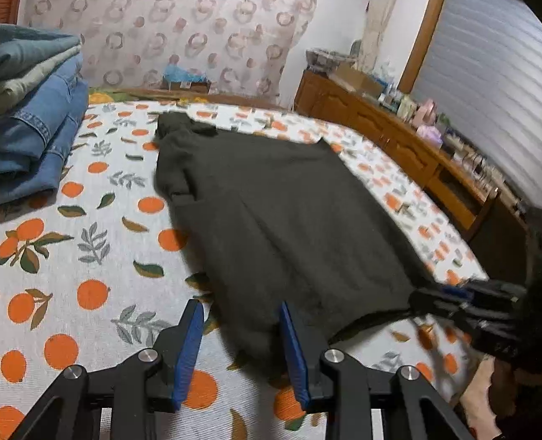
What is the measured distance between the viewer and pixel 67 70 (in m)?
0.173

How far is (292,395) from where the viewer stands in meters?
0.114

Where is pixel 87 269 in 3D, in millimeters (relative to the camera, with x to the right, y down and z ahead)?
(-110, 28, 127)

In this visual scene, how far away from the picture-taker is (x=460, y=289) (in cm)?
17.6

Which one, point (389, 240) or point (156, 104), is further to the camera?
point (156, 104)

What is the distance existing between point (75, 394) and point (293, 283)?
0.117m

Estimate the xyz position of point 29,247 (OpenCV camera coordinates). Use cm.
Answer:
(-16.1, 1.4, 11.7)

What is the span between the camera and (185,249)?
0.164 metres

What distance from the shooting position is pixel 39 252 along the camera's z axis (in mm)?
119

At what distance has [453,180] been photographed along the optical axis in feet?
3.727

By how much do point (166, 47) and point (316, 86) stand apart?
47.75 inches

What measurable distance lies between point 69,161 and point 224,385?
0.241 meters

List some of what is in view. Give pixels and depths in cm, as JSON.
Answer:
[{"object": "pants", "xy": [281, 223], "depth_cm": 19.1}]

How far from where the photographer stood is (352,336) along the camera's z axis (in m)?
0.153

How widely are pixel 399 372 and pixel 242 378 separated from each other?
0.081 metres

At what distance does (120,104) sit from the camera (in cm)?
31.8

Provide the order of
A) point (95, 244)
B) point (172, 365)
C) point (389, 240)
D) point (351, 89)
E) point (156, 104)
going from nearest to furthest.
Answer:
1. point (172, 365)
2. point (95, 244)
3. point (389, 240)
4. point (156, 104)
5. point (351, 89)
